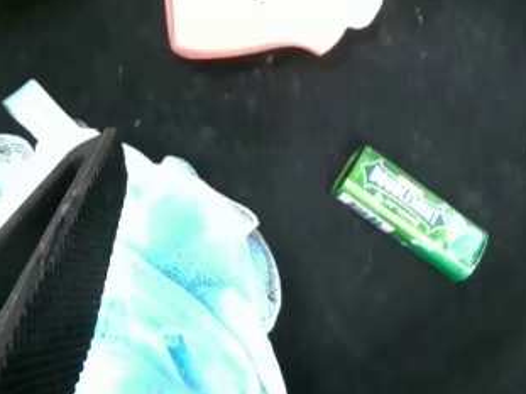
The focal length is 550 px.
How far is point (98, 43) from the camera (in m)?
0.265
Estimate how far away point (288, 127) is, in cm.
28.1
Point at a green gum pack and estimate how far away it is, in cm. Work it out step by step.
Pixel: (411, 212)
Edges: (345, 167), (479, 261)
Apparent size = √((479 − 345)² + (261 − 167)²) = 164 px
True size ≈ 8.4 cm
Depth = focal length × true size ÷ apparent size = 550 × 8.4 ÷ 164 = 28.2 cm
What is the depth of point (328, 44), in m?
0.286
